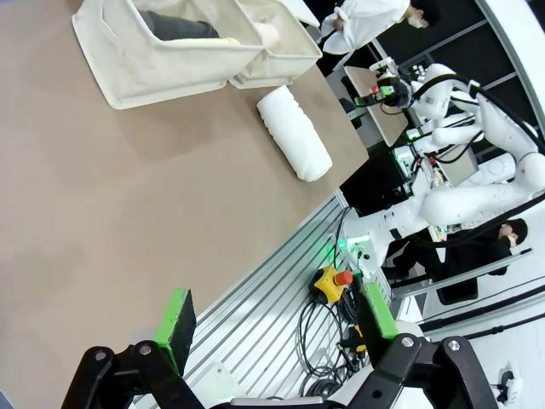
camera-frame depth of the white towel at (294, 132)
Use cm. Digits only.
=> 63.0
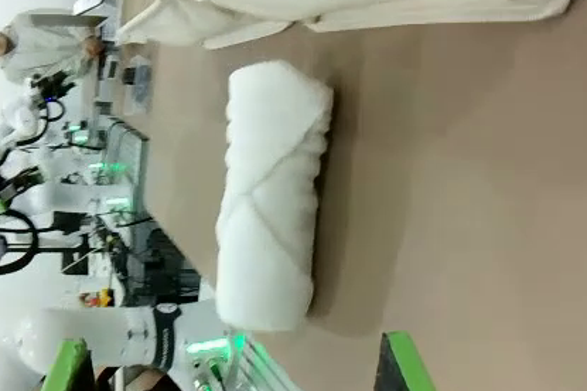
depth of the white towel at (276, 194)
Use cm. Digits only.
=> 38.6
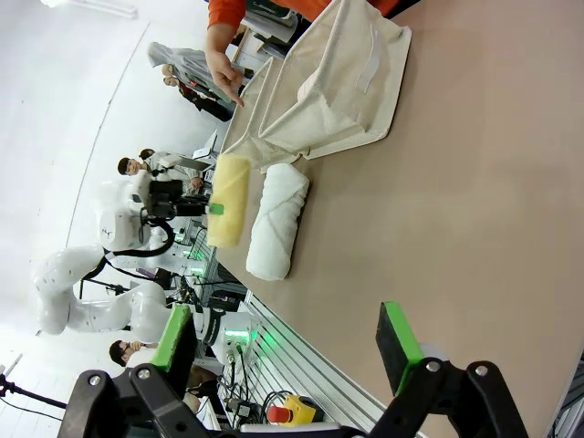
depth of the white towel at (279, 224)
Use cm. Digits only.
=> 59.2
